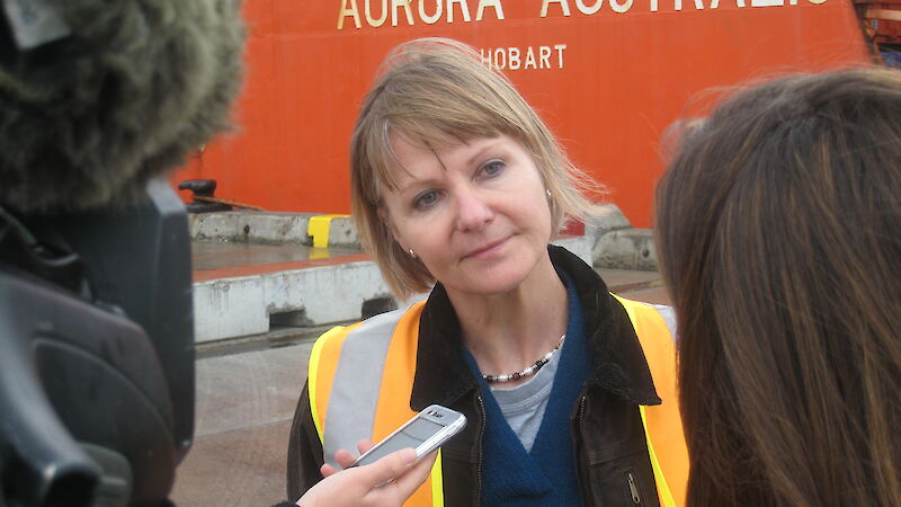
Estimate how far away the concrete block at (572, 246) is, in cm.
863.3
